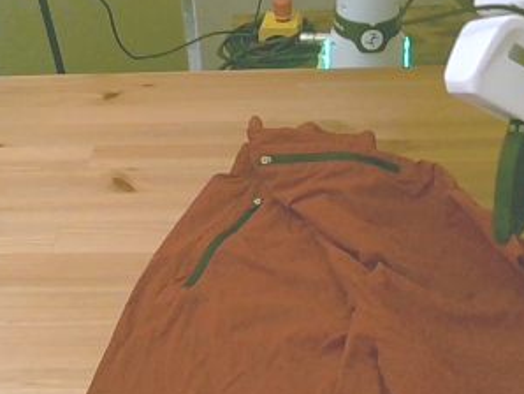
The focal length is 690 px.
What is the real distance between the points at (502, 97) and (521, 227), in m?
0.114
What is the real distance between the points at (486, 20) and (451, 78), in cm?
5.6
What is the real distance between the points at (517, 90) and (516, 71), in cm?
1.6
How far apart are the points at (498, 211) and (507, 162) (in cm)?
4.3
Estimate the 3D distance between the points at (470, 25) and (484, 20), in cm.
1.4
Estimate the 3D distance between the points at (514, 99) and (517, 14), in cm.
6.8
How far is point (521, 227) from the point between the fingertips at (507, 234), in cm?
1.4
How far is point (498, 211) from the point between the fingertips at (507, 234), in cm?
2.1
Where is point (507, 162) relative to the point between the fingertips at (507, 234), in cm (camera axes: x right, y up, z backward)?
0.1, 6.2, -0.2
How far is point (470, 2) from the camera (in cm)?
71.2
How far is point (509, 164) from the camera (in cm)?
59.1
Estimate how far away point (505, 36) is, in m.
0.551
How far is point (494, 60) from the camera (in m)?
0.554
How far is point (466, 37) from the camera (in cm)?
57.3
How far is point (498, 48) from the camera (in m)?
0.551
